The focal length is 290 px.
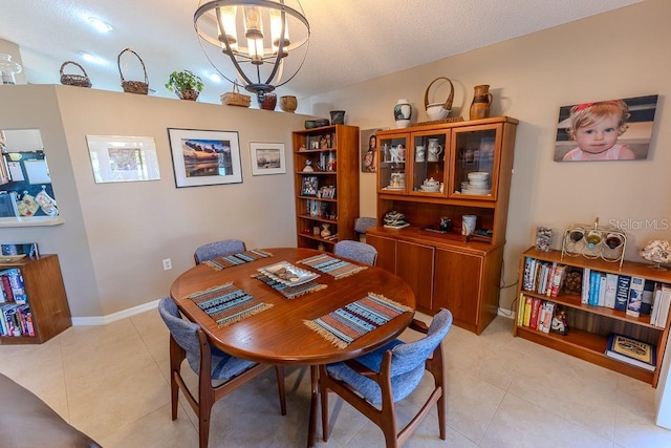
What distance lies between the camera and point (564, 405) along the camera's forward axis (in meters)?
1.71

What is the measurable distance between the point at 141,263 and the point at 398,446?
2.81 meters

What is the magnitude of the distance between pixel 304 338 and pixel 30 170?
298 centimetres

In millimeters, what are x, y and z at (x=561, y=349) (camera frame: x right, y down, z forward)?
(1707, 951, 2168)

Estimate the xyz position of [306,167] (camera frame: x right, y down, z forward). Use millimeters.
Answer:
(-387, -760, 3852)

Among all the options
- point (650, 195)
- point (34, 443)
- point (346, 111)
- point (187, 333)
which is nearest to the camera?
point (34, 443)

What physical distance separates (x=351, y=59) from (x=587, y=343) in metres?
3.17

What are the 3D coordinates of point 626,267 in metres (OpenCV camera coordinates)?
(1.94, 0.29, 1.92)

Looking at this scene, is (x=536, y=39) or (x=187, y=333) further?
(x=536, y=39)

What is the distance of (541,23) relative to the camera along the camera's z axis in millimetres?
2072

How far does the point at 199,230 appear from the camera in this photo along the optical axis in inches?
125

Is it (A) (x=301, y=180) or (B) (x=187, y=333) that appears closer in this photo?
(B) (x=187, y=333)

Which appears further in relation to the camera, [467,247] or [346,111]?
[346,111]

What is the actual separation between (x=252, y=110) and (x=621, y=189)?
3432 mm

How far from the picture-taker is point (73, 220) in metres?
2.50

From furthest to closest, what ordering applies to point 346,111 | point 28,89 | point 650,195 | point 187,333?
point 346,111, point 28,89, point 650,195, point 187,333

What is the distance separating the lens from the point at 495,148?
7.20ft

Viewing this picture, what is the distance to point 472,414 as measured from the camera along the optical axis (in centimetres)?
166

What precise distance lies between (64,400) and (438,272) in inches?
110

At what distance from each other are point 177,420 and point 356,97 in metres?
3.43

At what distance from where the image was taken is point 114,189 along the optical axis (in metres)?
2.61

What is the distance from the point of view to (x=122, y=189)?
2.65 m

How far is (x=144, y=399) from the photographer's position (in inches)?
71.5
